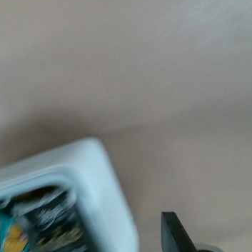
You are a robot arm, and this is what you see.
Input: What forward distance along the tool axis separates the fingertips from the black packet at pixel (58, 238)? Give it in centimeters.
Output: 3.1
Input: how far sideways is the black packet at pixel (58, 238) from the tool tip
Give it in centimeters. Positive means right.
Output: -1.8
